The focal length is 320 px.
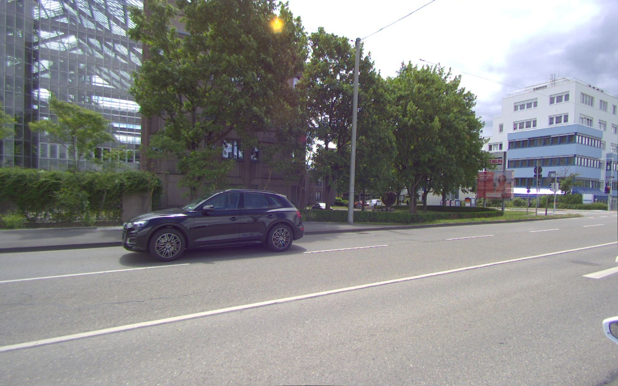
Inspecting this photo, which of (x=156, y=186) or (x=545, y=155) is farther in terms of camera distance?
(x=545, y=155)

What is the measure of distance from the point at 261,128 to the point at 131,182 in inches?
250

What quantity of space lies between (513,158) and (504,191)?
34.3 m

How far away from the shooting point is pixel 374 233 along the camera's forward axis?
41.2 feet

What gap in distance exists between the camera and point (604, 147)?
63.3m

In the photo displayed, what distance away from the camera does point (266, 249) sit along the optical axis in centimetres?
873

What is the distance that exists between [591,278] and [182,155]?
15040 millimetres

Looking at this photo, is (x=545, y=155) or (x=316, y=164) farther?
(x=545, y=155)

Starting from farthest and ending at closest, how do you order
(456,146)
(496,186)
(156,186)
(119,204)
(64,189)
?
(496,186) > (456,146) > (156,186) > (119,204) > (64,189)

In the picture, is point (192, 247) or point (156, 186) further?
point (156, 186)

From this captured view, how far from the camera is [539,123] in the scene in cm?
5984

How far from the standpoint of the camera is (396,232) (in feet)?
41.7

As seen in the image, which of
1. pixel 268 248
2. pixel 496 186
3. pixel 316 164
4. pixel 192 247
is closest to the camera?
pixel 192 247

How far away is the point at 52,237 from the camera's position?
8.84m

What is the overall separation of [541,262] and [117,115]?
4211 cm

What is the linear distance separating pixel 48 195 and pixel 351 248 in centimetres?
1260

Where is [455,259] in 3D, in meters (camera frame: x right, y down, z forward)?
(3.34, 1.44, 7.37)

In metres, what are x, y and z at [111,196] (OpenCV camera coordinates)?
(-8.72, 0.04, 13.85)

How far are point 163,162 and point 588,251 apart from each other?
24.3 meters

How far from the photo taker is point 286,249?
866 centimetres

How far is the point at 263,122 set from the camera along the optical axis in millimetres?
13807

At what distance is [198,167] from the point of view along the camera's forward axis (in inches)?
565

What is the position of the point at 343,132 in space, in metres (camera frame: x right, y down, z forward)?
(2.16, -4.03, 21.18)
